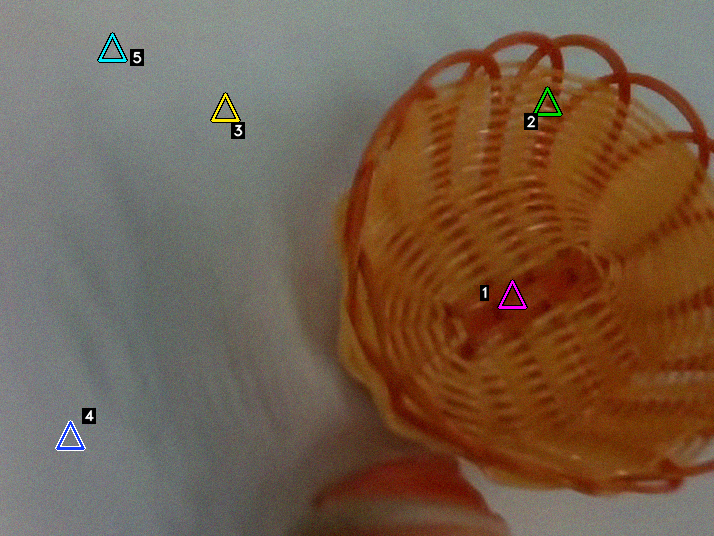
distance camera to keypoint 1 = 0.324 m.
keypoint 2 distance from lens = 0.343 m.
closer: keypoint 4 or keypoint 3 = Keypoint 4.
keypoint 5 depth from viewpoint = 0.301 m.
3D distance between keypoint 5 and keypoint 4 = 0.117 m.
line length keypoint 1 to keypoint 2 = 0.065 m.
